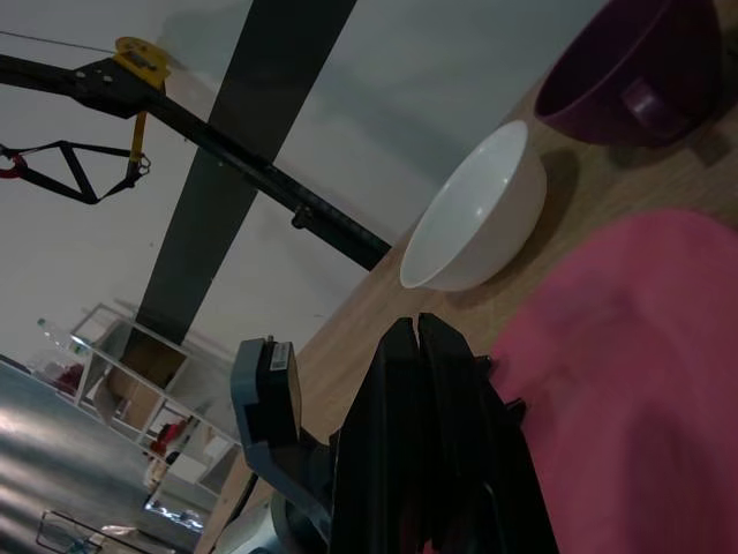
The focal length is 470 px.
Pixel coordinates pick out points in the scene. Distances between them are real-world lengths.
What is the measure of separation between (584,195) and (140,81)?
3.733 ft

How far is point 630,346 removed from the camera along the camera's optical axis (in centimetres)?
19.1

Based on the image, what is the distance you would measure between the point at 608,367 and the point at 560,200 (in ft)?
0.510

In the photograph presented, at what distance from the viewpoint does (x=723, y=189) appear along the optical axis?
0.659 ft

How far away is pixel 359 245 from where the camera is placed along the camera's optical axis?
1.195 metres

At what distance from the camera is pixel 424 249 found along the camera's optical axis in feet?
1.371

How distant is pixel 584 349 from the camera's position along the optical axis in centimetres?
21.3

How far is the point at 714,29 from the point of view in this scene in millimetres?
216

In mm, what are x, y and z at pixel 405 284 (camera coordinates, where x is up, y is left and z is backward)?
(-12, -31, -371)

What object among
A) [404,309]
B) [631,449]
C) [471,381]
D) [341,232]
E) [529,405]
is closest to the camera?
[471,381]

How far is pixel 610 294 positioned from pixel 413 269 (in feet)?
0.669

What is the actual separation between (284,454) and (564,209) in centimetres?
23.1

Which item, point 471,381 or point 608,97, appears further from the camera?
point 608,97

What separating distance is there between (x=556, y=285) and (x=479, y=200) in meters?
0.164

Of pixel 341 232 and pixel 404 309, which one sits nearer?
pixel 404 309

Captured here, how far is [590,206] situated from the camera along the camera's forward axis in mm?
281

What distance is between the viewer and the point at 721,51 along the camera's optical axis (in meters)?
0.224

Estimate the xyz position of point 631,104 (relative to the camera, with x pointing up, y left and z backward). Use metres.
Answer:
(0.075, -0.122, -0.212)

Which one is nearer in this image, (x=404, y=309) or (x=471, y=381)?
(x=471, y=381)

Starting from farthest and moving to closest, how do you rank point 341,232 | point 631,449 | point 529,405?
1. point 341,232
2. point 529,405
3. point 631,449

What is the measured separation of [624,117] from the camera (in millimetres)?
226

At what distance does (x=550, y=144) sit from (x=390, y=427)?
361 millimetres

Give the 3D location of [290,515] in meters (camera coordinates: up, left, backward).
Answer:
(-0.140, 0.043, -0.263)
